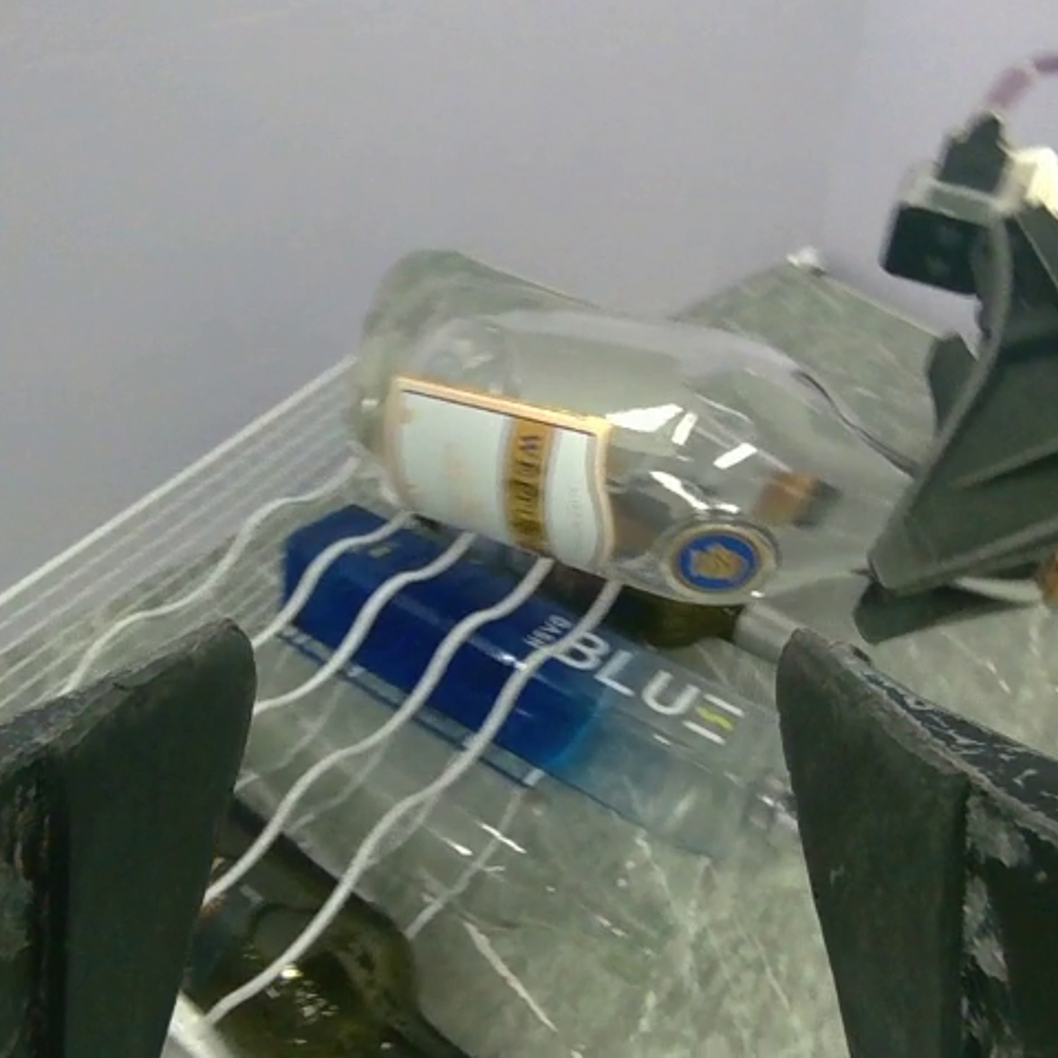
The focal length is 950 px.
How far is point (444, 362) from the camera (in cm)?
31.7
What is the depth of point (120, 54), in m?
0.447
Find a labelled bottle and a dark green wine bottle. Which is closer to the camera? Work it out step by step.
Labelled bottle: pixel (620, 441), depth: about 29.0 cm
Dark green wine bottle: pixel (336, 1008), depth: about 35.9 cm
Comparison: 29.0 < 35.9
Closer to the camera: labelled bottle
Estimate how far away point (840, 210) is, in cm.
88.0
